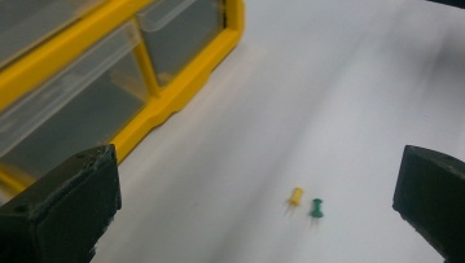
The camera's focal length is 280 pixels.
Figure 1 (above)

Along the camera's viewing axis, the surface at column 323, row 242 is 19.8 cm out.
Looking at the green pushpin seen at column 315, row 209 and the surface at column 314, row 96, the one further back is the surface at column 314, row 96.
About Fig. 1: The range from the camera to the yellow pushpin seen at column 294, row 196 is 21.5 cm.
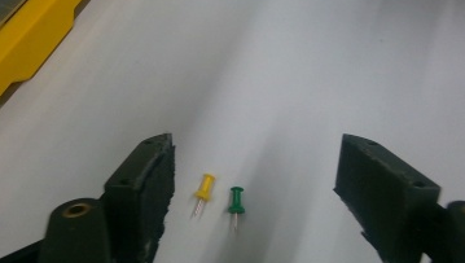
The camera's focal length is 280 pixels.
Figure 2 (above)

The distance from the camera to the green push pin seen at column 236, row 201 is 14.1 cm.
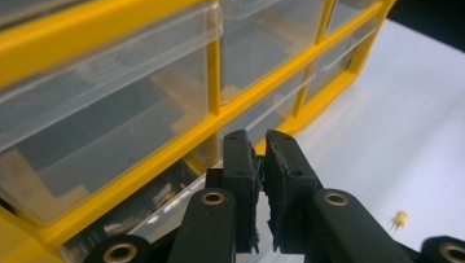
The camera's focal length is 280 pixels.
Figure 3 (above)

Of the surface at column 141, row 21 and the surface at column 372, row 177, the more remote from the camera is the surface at column 372, row 177.
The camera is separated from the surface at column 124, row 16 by 9.6 cm.
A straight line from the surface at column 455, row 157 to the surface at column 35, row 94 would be 39.9 cm long.
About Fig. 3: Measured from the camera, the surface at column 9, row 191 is 11.2 cm away.
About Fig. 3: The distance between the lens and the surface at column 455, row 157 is 32.2 cm.
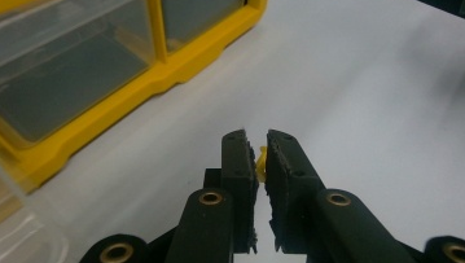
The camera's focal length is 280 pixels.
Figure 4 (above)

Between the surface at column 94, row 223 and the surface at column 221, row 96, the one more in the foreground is the surface at column 94, row 223.
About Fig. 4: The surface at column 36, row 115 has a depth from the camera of 16.4 cm.
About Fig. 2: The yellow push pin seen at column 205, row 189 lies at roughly 14.4 cm from the camera.
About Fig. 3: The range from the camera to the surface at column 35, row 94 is 9.1 cm.
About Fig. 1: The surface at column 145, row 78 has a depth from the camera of 23.2 cm.
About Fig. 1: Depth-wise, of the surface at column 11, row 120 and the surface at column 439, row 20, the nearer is the surface at column 11, row 120.
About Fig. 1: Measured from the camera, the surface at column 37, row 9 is 14.0 cm away.
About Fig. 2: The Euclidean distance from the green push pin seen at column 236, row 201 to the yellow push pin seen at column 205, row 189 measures 1.7 cm.
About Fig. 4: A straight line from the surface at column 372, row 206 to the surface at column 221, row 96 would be 14.6 cm long.
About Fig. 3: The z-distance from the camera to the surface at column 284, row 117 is 30.7 cm.
